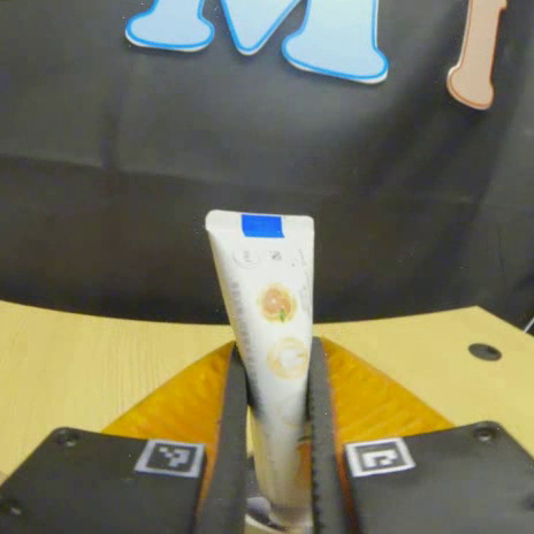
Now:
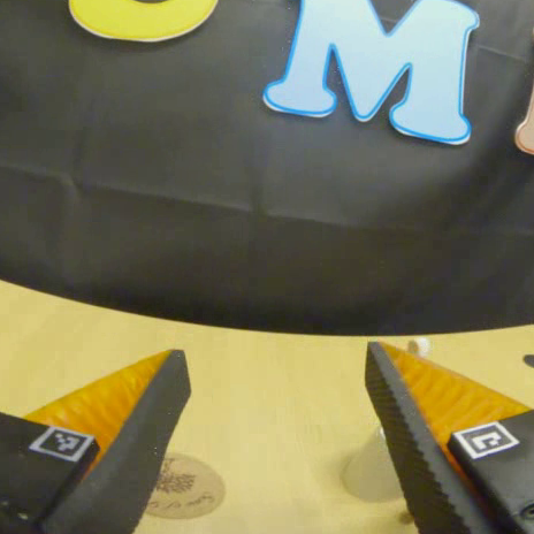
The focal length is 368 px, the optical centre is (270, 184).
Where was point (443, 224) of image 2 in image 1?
[357, 186]
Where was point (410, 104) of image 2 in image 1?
[308, 34]
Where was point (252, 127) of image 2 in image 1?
[112, 67]
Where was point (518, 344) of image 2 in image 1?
[462, 331]
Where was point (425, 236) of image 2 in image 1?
[334, 201]
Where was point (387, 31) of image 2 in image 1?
out of view
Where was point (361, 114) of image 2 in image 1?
[245, 46]
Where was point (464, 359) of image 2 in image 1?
[397, 357]
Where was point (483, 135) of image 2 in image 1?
[406, 75]
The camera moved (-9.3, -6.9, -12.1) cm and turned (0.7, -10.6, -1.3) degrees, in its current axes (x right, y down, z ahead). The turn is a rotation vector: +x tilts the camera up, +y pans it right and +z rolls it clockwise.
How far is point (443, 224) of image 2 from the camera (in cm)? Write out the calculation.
Match in image 1: (357, 186)
Lens distortion: too large to triangulate
Estimated depth ≈ 61.5 cm
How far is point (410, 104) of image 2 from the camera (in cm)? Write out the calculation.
Match in image 1: (308, 34)
Lens distortion: too large to triangulate
Estimated depth ≈ 56.8 cm
